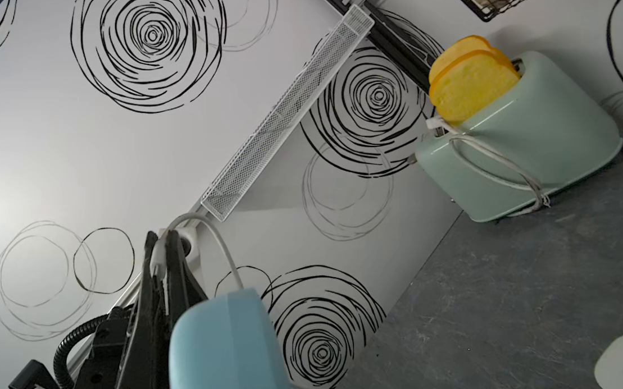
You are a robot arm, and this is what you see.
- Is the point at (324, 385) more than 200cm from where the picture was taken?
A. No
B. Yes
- A. No
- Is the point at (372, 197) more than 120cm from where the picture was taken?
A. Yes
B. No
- B. No
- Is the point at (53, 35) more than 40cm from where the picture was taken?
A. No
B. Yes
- B. Yes
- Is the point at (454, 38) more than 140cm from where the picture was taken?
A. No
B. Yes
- A. No
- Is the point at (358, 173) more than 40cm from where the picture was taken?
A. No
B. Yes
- B. Yes
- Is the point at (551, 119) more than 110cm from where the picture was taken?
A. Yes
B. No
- B. No
